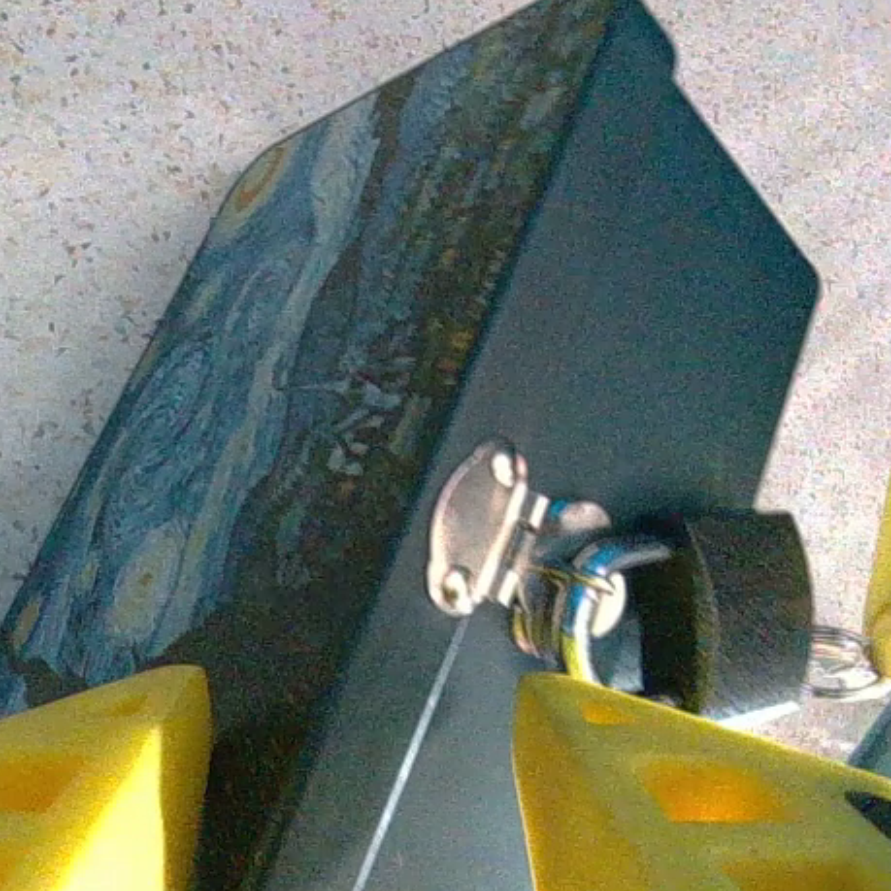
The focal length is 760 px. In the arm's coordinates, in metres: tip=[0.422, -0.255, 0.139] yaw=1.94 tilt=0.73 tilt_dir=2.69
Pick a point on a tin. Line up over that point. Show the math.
Tin: pixel (309, 356)
Spot straight below the gripper: (359, 711)
Error right in the image ≈ 0.010 m, ignoring height (the point only appears left of the landing spot because of the viewpoint)
Error up in the image ≈ 0.046 m
Image right, in the arm's axes = (cos(yaw), sin(yaw)) = (cos(1.94), sin(1.94)) = (-0.361, 0.933)
Image up, in the arm's axes = (-sin(yaw), cos(yaw)) = (-0.933, -0.361)
Move = error right · image right + error up · image up = 0.010 · (-0.361, 0.933) + 0.046 · (-0.933, -0.361) = (-0.047, -0.007) m
Target = tip + move = (0.422, -0.255) + (-0.047, -0.007) = (0.375, -0.262) m
Length of the move = √((-0.047)² + (-0.007)²) = 0.048 m
Lined up before the move (within 0.02 m)? 0.048 ≥ 0.02, so no
